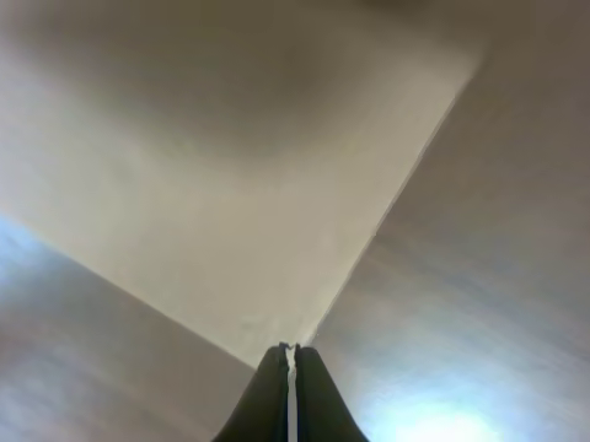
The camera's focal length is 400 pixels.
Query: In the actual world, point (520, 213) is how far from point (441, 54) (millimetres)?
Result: 104 millimetres
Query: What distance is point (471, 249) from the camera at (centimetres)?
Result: 24.4 centimetres
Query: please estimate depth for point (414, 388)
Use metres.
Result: 0.263 metres
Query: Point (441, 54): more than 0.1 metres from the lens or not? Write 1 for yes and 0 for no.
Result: 1
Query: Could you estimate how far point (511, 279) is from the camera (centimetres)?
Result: 24.3 centimetres
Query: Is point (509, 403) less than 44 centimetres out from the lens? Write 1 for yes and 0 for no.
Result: 1
